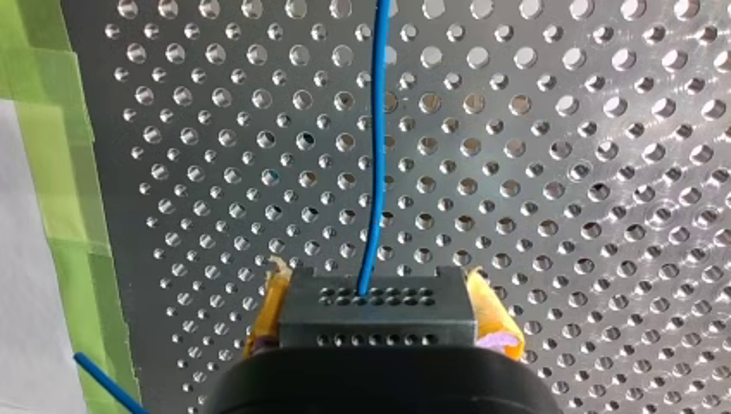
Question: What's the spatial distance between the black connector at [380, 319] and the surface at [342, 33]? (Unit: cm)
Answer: 16.7 centimetres

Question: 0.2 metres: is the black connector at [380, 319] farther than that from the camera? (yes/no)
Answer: no

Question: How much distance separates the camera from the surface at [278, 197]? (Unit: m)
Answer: 0.272 metres

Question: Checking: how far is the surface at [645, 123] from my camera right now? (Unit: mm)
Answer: 229 millimetres

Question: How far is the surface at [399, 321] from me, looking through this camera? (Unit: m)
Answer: 0.101 metres

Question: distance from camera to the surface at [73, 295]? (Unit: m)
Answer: 0.324 metres

